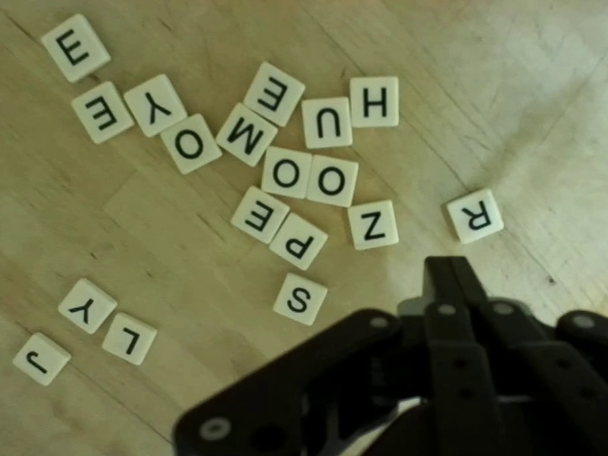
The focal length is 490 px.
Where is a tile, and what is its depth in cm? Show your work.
Position in the image: (71, 42)
Edges: (55, 62), (96, 35)
Apparent span = sqrt((96 - 55)**2 + (62 - 35)**2) = 49 px
Physical span ~ 1.9 cm
Depth = focal length * physical span / apparent span = 490 * 1.9 / 49 = 19.0 cm
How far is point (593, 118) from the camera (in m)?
0.194
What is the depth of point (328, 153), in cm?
19.8
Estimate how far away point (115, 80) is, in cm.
19.2
